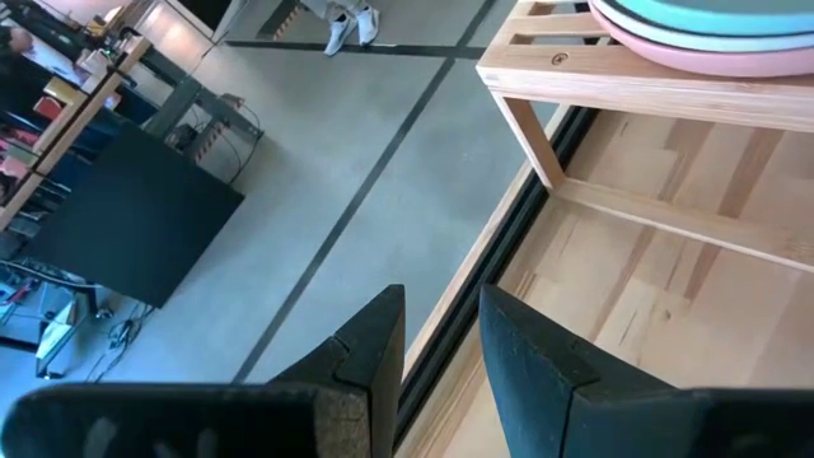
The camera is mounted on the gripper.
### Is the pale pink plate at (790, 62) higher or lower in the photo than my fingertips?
Higher.

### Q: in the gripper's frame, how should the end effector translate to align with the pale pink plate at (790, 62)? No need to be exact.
13 cm right / 6 cm up.

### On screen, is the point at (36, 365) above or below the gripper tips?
Below.

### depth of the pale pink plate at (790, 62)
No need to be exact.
15 cm.

